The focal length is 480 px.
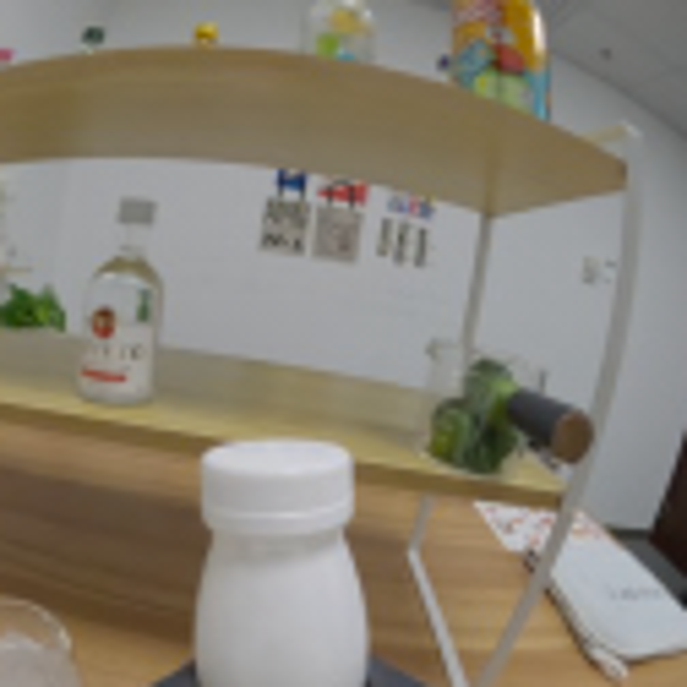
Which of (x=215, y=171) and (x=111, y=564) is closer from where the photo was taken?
(x=111, y=564)

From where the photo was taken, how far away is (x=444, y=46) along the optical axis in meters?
1.960

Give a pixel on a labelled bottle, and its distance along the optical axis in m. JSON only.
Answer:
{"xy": [122, 329], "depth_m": 0.197}

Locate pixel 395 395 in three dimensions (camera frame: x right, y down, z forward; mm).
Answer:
(39, 37, 352)

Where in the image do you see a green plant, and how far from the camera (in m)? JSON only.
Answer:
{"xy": [24, 313], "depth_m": 1.229}

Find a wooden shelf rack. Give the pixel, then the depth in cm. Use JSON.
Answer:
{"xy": [231, 106], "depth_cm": 22.5}

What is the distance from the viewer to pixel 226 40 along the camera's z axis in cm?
185.5

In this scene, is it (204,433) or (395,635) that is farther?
(395,635)

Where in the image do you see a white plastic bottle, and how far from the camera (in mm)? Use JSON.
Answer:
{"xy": [280, 640], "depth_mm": 86}

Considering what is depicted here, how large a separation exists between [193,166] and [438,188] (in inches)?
72.68

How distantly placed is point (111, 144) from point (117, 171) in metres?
1.884

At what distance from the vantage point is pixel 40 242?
1.725 metres

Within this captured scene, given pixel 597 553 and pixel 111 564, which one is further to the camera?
pixel 597 553

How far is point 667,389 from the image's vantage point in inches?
90.86

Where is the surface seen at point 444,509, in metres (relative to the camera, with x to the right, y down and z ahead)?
(0.129, 0.198, 0.551)

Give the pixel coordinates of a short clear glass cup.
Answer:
[8,673]

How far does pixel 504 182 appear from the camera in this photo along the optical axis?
0.282 metres

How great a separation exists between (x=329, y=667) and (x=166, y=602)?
0.251 meters

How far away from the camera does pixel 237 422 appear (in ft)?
0.706

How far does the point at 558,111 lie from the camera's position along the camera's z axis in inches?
80.88

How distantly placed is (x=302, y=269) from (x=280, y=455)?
1.953m

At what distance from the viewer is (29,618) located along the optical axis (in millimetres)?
151

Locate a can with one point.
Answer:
[504,46]
